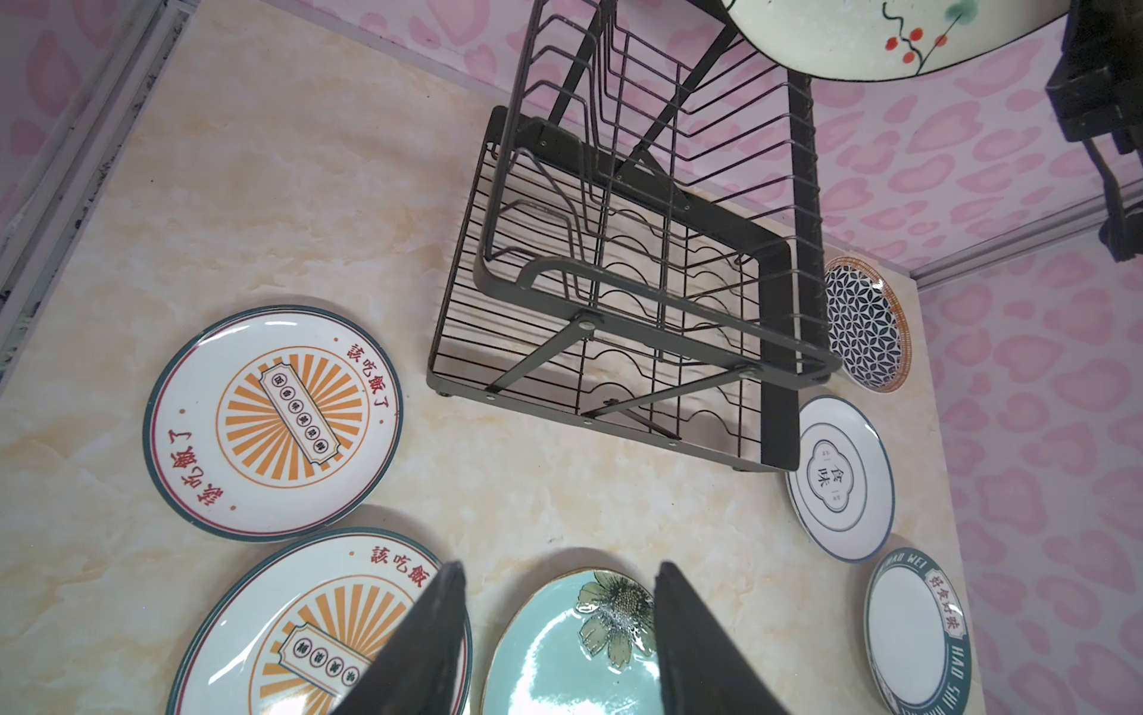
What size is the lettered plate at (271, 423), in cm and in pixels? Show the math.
True span ≈ 17.8 cm
Edges: (244, 312), (300, 533)
Span in the image = √((300 - 244)² + (533 - 312)²) = 228 px
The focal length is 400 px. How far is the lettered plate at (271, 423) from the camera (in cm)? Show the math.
Distance from the camera = focal length × true span / span in the image = 400 × 17.8 / 228 = 31.2 cm
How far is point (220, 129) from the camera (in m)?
0.377
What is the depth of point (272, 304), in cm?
35.8
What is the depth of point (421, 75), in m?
0.468
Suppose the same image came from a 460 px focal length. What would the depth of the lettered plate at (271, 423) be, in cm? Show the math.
Distance from the camera = focal length × true span / span in the image = 460 × 17.8 / 228 = 35.9 cm
